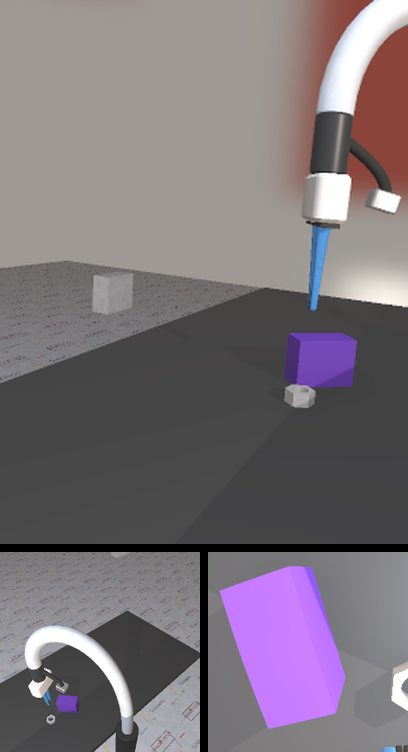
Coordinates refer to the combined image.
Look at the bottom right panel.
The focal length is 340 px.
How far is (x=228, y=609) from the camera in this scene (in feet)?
0.612

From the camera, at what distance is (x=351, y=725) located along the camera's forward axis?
259mm

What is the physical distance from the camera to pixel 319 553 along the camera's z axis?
23.3 cm

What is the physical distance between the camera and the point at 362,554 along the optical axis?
0.747 feet

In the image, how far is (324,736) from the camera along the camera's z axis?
266 mm

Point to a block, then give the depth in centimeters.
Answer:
[286, 645], 18.5 centimeters
